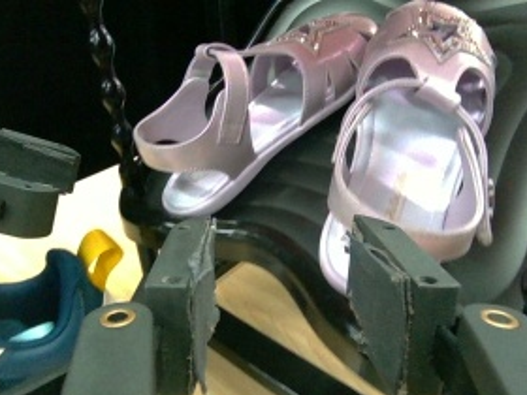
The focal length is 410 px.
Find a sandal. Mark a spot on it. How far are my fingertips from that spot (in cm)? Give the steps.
Where the fingertips would meet: pixel (280, 248), depth ~ 11.2 cm
Sandal: pixel (213, 147), depth ~ 22.4 cm
Forward = object depth - fingertip depth = 22.4 - 11.2 = 11.2 cm
Right of the fingertips ~ -2.7 cm
Down from the fingertips ~ -4.9 cm
Straight-line distance = sqrt(forward**2 + right**2 + down**2) = sqrt(11.2**2 + (-2.7)**2 + (-4.9)**2) = 12.5 cm
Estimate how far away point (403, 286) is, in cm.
7.5
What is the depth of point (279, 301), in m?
0.34
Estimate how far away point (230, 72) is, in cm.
21.4
